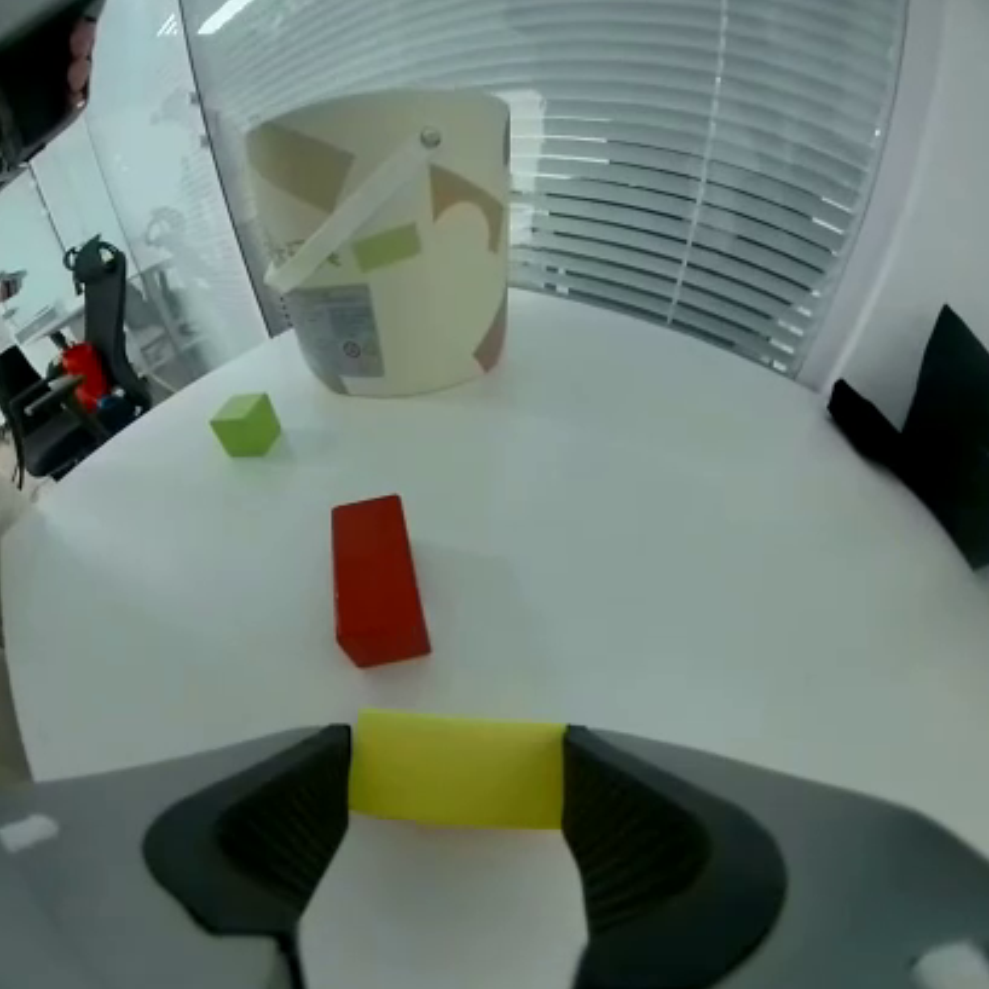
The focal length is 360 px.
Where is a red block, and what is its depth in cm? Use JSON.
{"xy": [376, 576], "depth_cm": 12.8}
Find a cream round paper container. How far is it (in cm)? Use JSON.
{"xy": [397, 293], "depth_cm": 19.1}
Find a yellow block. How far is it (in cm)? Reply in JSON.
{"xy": [458, 765], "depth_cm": 10.3}
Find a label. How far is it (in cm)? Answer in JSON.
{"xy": [342, 334], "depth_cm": 21.3}
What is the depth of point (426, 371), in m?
0.237
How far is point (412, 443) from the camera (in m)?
0.216
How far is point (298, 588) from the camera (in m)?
0.158
